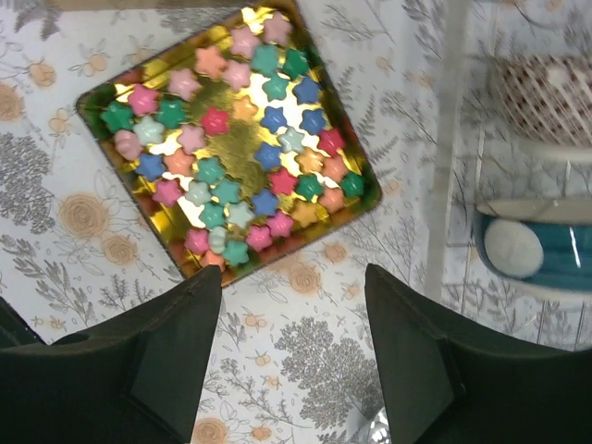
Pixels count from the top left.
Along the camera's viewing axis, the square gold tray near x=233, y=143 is 12.0 inches out.
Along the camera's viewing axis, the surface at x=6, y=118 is 11.4 inches out.
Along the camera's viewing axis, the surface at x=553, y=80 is 8.1 inches out.
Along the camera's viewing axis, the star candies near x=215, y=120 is 11.5 inches out.
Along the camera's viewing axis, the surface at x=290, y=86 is 11.5 inches out.
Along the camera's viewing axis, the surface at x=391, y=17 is 11.8 inches out.
